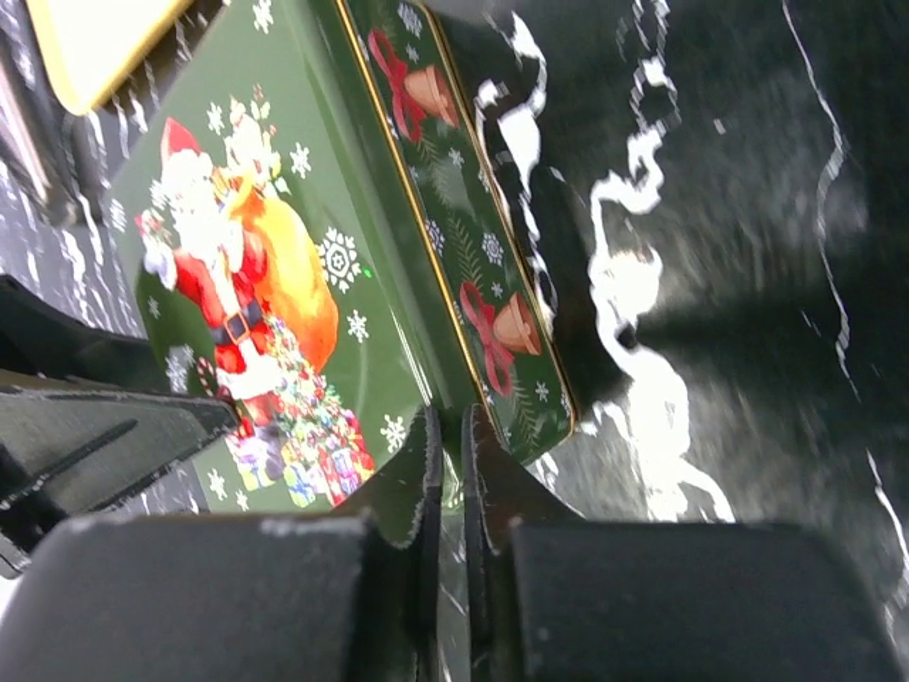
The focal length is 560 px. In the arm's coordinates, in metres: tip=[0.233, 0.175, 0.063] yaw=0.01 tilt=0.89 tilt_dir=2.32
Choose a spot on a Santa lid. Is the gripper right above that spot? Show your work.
Santa lid: at (178, 138)
Going straight down, the gripper lands at: (506, 394)
Error right in the picture ≈ -0.116 m
Error up in the picture ≈ 0.079 m
Picture right, in the arm's axes = (cos(yaw), sin(yaw)) = (cos(0.01), sin(0.01)) = (1.000, 0.010)
Picture up, in the arm's axes = (-sin(yaw), cos(yaw)) = (-0.010, 1.000)
Move = error right × picture right + error up × picture up = -0.116 × (1.000, 0.010) + 0.079 × (-0.010, 1.000) = (-0.117, 0.078) m
Goal = tip + move = (0.233, 0.175) + (-0.117, 0.078) = (0.116, 0.253) m
Distance to move = √((-0.117)² + 0.078²) = 0.141 m
Lined up (within 0.02 m)? 0.141 ≥ 0.02, so no
